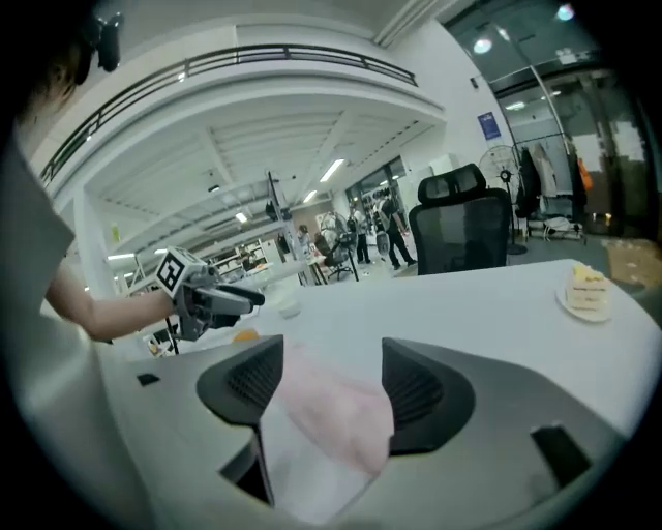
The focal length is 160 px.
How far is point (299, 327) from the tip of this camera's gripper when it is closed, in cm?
41.3

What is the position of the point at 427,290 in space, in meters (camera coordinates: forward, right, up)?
(0.414, 0.284, -0.093)

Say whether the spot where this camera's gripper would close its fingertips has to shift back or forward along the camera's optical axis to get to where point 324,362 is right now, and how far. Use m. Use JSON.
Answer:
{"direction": "forward", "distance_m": 0.194}

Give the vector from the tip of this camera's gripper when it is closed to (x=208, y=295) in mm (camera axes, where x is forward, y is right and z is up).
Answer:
(73, -165, 2)

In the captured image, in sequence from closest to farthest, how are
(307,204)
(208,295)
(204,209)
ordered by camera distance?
(208,295)
(204,209)
(307,204)

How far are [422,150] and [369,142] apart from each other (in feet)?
4.01

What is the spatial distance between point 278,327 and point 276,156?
3.15 m

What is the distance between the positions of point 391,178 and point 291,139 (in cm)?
266.1

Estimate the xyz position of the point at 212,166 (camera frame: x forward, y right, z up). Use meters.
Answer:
(1.954, -1.967, 1.528)

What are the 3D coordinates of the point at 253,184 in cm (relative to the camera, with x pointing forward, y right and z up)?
(130.2, -74.1, 70.3)

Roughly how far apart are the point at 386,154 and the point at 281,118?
2.83 metres

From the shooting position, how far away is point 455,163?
2.23m

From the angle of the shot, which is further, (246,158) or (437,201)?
(246,158)

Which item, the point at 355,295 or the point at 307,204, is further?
the point at 307,204

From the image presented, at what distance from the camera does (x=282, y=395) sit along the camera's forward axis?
0.24 m

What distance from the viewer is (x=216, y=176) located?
2.27 m

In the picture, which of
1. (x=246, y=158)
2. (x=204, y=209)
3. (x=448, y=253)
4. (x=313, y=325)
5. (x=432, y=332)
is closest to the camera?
(x=432, y=332)

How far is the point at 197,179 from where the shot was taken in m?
2.05

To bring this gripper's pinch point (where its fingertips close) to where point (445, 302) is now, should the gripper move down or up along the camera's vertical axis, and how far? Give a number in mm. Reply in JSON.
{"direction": "down", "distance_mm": 58}

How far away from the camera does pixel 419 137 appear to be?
2.66 m

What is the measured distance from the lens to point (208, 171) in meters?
2.02

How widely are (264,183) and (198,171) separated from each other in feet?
5.77

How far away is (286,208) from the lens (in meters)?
1.27

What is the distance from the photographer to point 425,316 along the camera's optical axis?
324 millimetres

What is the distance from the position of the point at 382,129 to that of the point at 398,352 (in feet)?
12.85

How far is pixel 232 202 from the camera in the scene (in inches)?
60.12

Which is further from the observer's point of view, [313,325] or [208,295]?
[313,325]
